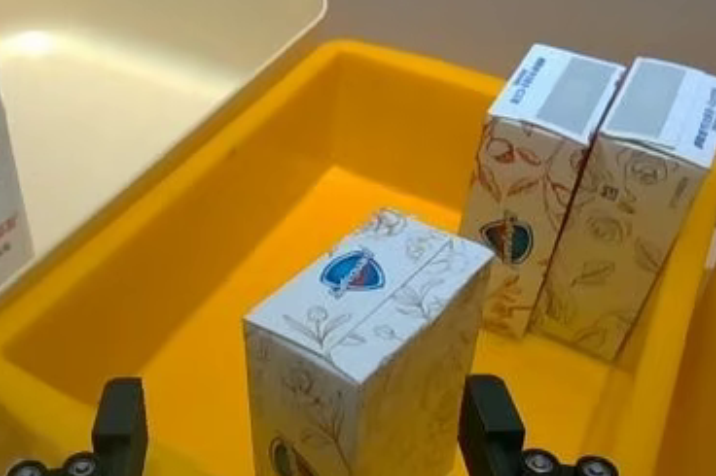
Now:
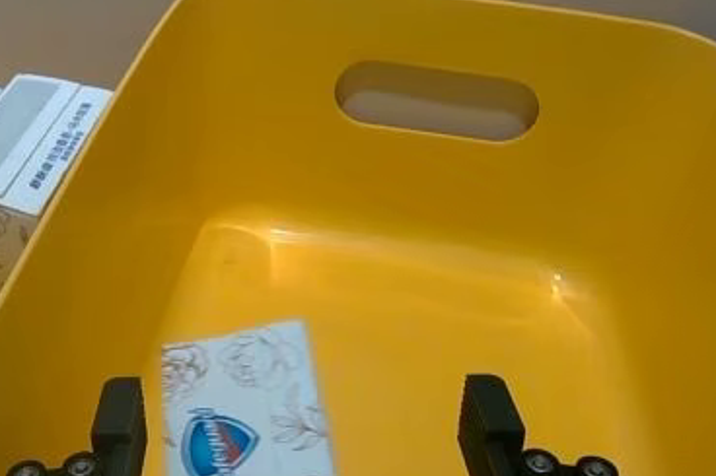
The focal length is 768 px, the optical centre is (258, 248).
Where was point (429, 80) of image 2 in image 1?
out of view
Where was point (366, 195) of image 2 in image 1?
out of view
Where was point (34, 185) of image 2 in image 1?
[697, 145]
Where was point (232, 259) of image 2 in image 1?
out of view
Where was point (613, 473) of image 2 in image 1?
on the gripper
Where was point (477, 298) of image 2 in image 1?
out of view
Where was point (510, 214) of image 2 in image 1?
out of view
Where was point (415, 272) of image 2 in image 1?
out of view
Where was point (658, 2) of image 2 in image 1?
out of view
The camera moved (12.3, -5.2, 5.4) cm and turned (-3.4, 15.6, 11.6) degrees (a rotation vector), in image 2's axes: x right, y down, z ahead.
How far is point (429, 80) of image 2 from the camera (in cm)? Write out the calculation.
Match in image 1: out of view, so can't triangulate
Depth ≈ 30.3 cm
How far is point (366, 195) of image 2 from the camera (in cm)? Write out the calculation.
Match in image 1: out of view, so can't triangulate
Depth ≈ 33.9 cm
